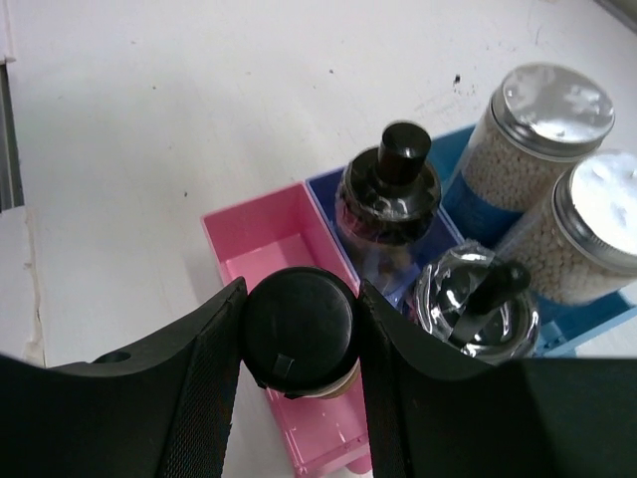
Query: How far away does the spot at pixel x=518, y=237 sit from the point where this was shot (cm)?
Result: ~21.6 cm
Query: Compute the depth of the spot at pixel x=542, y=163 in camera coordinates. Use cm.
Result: ~19.6 cm
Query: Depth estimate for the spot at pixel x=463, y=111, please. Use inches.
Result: ~15.9 in
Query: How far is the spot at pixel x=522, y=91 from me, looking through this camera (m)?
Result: ~0.197 m
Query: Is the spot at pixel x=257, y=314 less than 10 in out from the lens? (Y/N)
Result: Y
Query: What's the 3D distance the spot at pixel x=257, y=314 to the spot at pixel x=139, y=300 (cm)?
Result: ~21.3 cm
